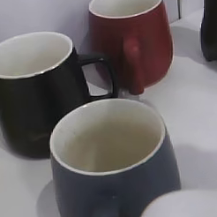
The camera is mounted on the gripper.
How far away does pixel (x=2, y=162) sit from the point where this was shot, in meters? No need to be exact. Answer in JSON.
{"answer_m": 0.41}

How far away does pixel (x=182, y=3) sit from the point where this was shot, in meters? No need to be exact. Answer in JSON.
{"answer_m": 0.60}

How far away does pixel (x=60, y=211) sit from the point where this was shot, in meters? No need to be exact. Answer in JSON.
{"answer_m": 0.30}

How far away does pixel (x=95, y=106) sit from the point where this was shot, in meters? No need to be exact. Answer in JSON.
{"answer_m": 0.32}

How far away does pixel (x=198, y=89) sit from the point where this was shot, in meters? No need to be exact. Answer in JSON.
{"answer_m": 0.46}

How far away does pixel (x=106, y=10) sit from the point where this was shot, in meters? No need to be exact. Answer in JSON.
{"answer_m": 0.49}

